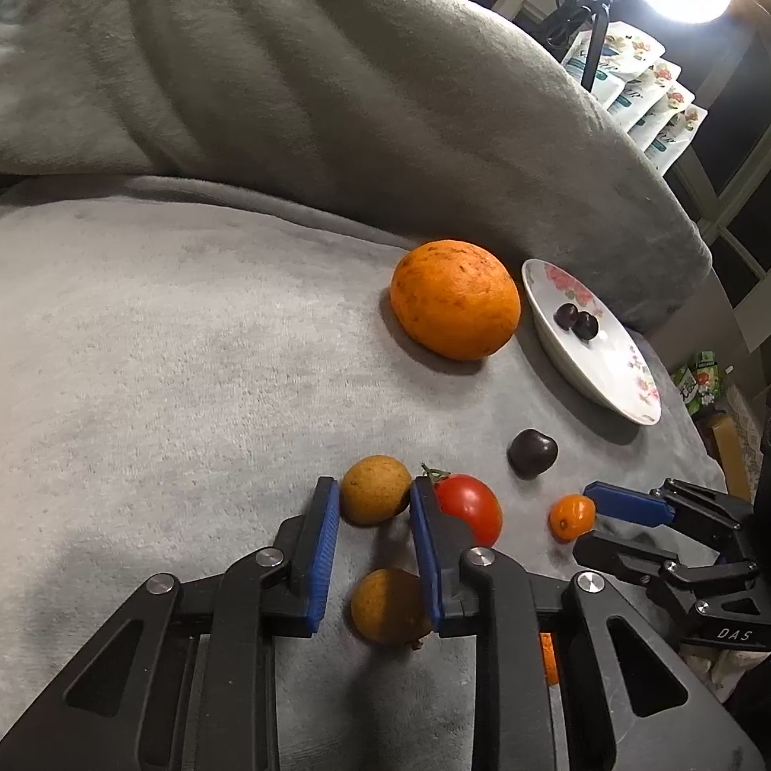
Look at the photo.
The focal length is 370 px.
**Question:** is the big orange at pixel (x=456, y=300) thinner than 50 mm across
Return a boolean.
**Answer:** false

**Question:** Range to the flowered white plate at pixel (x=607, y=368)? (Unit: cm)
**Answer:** approximately 29.7 cm

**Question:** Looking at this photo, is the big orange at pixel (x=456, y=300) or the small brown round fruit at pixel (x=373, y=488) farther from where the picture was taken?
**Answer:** the big orange

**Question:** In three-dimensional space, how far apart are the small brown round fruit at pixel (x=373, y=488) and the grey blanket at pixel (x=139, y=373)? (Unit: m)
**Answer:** approximately 0.099 m

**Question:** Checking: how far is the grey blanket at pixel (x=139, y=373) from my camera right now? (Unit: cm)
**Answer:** approximately 12.0 cm

